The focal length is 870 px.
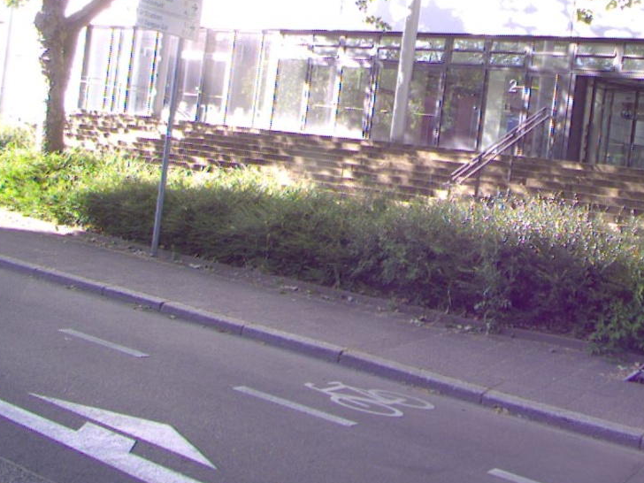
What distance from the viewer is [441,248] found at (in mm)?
9522

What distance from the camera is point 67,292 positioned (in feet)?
31.2

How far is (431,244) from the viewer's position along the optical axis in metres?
9.64

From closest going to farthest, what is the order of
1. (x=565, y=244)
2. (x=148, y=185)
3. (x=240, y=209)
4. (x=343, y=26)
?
(x=565, y=244) < (x=240, y=209) < (x=148, y=185) < (x=343, y=26)

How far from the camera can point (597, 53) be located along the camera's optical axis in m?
26.1

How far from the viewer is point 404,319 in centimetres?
925

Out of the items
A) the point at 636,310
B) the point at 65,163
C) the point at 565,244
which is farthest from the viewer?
the point at 65,163

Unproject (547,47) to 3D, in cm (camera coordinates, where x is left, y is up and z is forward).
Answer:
(-692, 570, 2587)

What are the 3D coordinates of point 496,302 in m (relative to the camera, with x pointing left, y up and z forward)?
(-1.78, -0.59, 8.73)

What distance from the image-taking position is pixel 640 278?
315 inches

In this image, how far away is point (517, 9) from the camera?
886 inches

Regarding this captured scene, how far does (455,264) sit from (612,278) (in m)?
1.74

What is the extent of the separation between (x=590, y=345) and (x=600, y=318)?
0.31 meters

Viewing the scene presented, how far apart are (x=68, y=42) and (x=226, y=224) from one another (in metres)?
5.24

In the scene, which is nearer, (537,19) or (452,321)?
(452,321)

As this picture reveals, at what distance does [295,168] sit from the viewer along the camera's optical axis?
1975 centimetres

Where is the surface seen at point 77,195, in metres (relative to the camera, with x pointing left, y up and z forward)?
(3.48, 0.65, 13.01)

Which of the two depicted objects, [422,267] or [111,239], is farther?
[111,239]

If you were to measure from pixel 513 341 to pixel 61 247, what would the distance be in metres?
6.21

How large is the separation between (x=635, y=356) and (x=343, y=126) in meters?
23.1

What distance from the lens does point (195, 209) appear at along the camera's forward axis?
11843mm

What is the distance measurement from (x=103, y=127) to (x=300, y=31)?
665 centimetres

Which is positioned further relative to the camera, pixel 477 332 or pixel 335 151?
pixel 335 151
